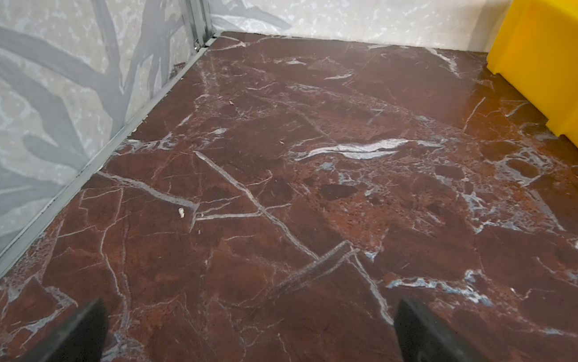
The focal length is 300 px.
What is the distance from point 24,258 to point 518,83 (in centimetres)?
44.9

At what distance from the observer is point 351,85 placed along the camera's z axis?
0.326 meters

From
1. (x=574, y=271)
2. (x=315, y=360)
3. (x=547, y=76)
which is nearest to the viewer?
(x=315, y=360)

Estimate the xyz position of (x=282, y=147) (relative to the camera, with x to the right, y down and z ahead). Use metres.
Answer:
(-0.007, -0.029, 0.269)

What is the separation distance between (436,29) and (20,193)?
50.2 cm

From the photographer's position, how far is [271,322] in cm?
18.1

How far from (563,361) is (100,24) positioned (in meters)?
0.439

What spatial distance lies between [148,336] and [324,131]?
0.202 metres

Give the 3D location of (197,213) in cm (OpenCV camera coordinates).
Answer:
(-7.1, 2.2, 22.4)

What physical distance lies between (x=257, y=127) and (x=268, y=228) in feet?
0.345

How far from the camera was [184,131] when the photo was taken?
0.281m

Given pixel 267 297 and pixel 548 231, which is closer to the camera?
pixel 267 297

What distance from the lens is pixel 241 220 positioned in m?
0.222

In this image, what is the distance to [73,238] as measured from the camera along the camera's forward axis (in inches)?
8.24

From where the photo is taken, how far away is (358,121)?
0.290 meters

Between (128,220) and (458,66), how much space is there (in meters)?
0.363

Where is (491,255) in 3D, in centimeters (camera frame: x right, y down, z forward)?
(12.4, 4.1, 21.0)

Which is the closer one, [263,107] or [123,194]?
[123,194]

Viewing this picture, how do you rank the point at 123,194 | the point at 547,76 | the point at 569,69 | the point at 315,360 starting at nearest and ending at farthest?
the point at 315,360
the point at 123,194
the point at 569,69
the point at 547,76

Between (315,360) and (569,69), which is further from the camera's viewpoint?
(569,69)

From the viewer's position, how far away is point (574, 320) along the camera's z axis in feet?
0.619

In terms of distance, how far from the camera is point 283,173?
0.820 feet

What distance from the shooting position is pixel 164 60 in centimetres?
40.8
